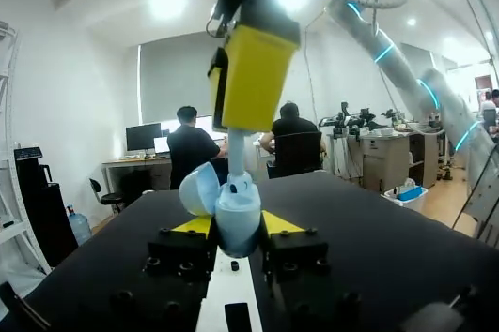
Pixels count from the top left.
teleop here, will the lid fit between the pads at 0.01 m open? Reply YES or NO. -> NO
